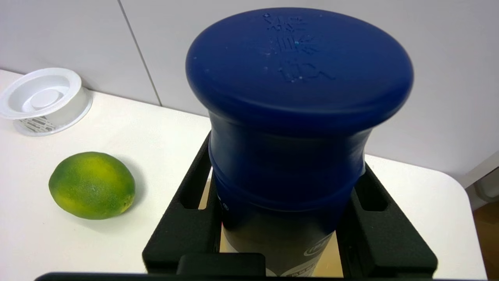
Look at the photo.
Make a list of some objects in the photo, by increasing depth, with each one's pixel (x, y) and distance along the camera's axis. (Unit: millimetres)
1. green lime: [89, 185]; 233 mm
2. white plastic container: [47, 101]; 357 mm

